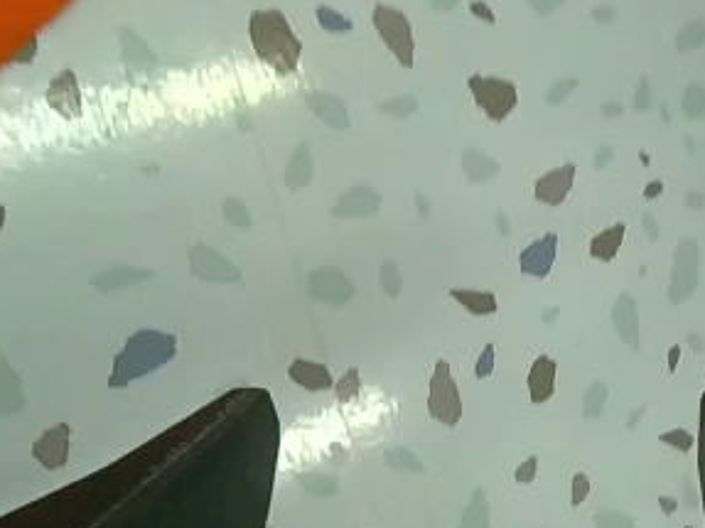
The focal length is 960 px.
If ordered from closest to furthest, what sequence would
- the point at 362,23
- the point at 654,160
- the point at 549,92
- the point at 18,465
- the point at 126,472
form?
the point at 126,472 < the point at 18,465 < the point at 362,23 < the point at 549,92 < the point at 654,160

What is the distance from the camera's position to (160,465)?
0.115m

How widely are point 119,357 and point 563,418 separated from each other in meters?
0.150

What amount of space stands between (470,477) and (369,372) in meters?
0.051

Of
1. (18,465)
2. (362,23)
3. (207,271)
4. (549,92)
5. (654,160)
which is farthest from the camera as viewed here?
(654,160)

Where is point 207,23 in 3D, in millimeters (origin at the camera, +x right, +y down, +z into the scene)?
(-39, -67, 277)

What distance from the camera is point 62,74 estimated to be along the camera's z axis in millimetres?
260

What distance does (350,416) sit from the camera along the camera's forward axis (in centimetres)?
29.1

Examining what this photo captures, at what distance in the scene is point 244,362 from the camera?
0.277m

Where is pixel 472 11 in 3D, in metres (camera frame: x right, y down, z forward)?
(0.040, -0.084, 0.317)

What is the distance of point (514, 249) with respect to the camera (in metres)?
0.321

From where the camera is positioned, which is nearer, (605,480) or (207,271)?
(207,271)

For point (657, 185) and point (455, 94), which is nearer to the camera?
point (455, 94)

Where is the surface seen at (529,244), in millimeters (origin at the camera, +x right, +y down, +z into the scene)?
(61, -7, 323)

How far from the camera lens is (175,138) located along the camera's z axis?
0.272 metres

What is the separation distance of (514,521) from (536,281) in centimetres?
8.1

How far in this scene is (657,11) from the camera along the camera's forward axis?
1.169 ft

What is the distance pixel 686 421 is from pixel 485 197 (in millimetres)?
123

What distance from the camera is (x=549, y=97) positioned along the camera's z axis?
1.084 ft

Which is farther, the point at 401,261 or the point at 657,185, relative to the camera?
the point at 657,185

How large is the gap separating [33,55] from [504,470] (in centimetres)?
18.6

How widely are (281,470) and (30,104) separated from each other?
0.385 feet

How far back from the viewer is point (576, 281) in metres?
0.332
